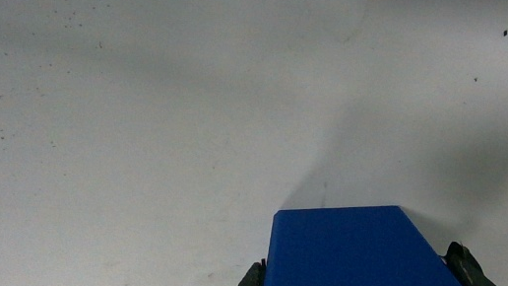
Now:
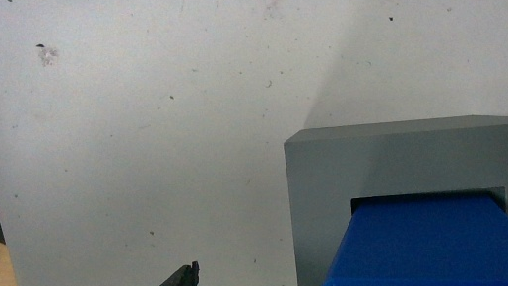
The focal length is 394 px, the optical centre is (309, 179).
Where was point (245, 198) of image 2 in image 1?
out of view
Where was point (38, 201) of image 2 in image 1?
out of view
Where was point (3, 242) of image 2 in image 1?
out of view
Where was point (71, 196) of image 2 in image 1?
out of view
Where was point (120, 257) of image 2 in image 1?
out of view
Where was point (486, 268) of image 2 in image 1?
on the gripper
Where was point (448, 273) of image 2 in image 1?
on the gripper
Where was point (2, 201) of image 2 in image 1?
out of view
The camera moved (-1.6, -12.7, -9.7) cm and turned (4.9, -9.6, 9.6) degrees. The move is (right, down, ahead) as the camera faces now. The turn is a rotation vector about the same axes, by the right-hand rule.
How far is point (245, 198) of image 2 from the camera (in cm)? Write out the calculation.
In image 1: out of view, so can't triangulate
Estimated depth ≈ 21.1 cm
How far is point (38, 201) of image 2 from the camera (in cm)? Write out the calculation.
In image 1: out of view, so can't triangulate
Estimated depth ≈ 21.6 cm
